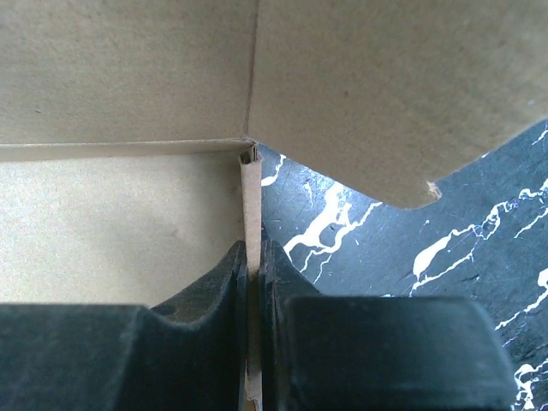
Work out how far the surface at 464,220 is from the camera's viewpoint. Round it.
0.17 metres
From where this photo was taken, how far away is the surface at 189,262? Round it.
0.16 metres
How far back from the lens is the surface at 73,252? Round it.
0.15 metres
